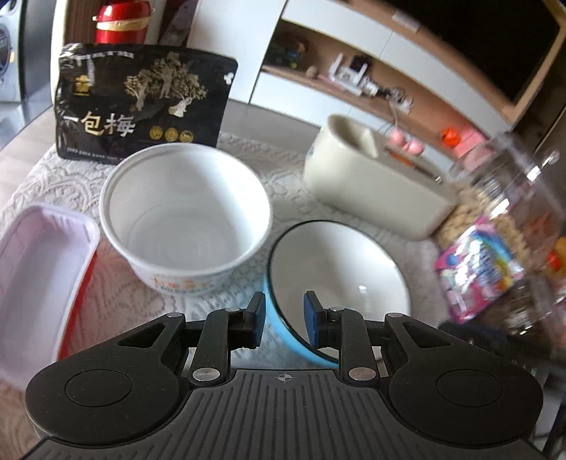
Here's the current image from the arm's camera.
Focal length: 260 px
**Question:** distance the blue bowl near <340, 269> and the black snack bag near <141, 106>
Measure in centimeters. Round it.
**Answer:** 29 centimeters

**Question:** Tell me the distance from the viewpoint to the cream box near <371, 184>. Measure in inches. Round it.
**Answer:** 13 inches

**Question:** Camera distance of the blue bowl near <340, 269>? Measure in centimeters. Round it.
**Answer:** 26 centimeters

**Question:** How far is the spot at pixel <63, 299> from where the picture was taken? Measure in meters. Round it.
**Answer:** 0.18 meters

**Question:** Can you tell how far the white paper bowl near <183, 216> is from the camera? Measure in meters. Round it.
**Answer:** 0.29 meters

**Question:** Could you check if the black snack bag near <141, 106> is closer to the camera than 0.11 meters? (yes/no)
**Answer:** No

